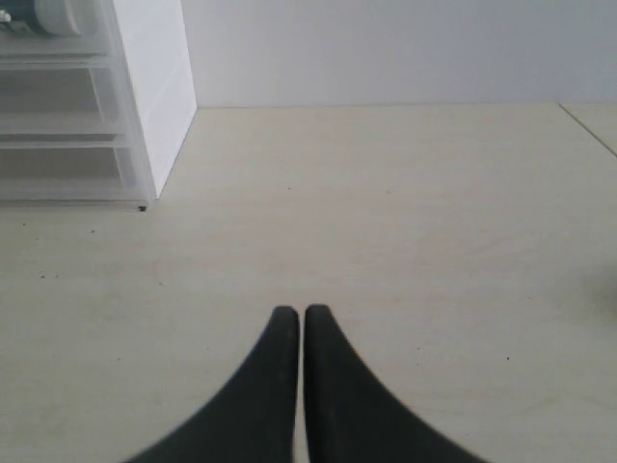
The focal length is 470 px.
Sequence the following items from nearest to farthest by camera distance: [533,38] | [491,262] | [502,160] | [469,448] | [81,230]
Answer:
1. [469,448]
2. [491,262]
3. [81,230]
4. [502,160]
5. [533,38]

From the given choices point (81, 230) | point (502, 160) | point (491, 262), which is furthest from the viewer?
point (502, 160)

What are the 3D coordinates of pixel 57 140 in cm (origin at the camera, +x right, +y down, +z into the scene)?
(-22.9, -6.5, 44.0)

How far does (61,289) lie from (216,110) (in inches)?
14.28

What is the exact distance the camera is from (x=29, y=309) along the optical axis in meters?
0.365

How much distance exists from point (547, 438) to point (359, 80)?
1.596 ft

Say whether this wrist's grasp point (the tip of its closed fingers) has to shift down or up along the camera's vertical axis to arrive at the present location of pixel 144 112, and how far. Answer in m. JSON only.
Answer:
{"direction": "up", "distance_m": 0.124}

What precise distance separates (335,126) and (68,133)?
321 mm

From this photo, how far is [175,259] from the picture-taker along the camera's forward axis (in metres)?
0.410

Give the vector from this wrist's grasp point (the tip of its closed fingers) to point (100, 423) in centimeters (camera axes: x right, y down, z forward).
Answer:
(-12.3, 9.5, 16.8)

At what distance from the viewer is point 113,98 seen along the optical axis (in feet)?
1.359

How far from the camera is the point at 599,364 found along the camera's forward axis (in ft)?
1.051

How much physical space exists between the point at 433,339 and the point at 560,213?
21.8 cm

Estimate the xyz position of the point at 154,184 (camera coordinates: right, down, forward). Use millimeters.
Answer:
(-152, -27, 476)

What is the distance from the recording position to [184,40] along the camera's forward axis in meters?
0.600

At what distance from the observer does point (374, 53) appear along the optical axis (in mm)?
626

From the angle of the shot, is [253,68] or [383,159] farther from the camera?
[253,68]

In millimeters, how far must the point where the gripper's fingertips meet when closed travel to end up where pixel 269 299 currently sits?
254

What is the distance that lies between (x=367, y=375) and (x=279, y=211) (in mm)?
386

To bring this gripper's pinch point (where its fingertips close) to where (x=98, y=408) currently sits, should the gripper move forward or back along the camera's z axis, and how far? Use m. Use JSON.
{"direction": "forward", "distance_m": 0.176}

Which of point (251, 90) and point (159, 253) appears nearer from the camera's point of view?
point (159, 253)

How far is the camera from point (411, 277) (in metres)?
0.390

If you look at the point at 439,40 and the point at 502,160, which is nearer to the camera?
the point at 502,160

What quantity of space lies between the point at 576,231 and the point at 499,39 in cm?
29.6

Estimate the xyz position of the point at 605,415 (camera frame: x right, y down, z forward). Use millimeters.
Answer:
(181, 124, 290)

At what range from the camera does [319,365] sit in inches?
3.46

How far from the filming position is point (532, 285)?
38.3 centimetres
